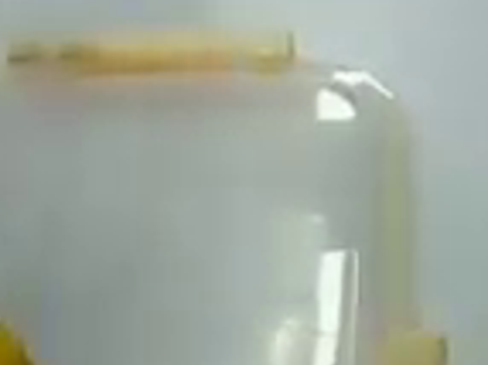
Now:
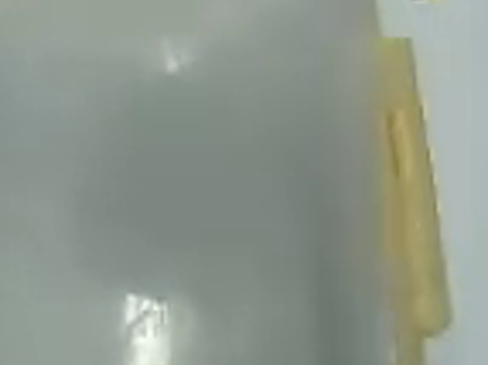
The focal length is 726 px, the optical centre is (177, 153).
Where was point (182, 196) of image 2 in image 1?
out of view
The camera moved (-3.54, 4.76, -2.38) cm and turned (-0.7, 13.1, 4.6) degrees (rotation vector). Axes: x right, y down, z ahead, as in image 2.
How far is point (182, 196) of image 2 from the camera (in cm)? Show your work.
Same point in image 1: out of view, so can't triangulate
Estimated depth ≈ 21.2 cm
